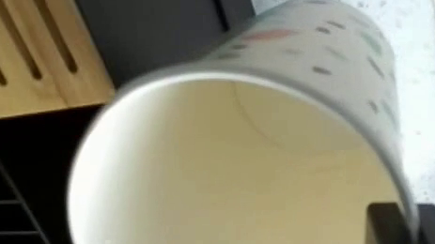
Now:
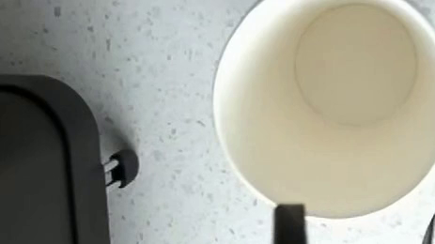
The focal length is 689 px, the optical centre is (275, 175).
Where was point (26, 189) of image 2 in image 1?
out of view
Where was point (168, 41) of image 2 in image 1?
out of view
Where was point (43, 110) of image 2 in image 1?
out of view
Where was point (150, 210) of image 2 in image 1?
out of view
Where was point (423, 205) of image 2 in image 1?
out of view
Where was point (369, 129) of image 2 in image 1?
out of view
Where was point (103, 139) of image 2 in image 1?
out of view
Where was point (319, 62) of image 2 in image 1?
out of view
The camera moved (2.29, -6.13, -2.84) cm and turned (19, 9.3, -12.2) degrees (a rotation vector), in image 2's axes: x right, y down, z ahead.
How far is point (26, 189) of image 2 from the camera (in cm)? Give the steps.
Same point in image 1: out of view, so can't triangulate
Depth ≈ 27.6 cm
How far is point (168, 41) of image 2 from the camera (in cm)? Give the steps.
Same point in image 1: out of view, so can't triangulate
Depth ≈ 37.3 cm
